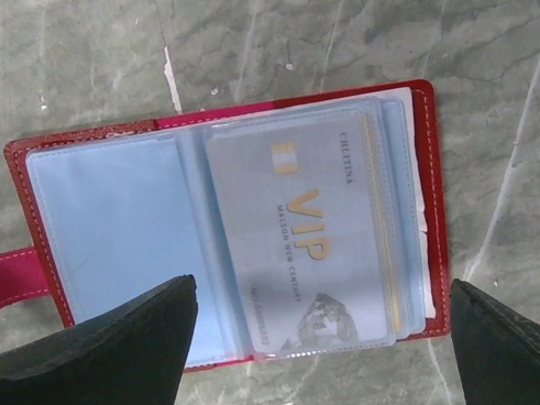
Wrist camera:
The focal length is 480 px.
> Relative to my gripper, is the red card holder @ (13,277) on the left or the right? Return JSON.
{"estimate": "left"}
> if the hand moves 0.045m straight ahead, does it still fall short of the red card holder @ (13,277)
Return JSON.
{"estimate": false}
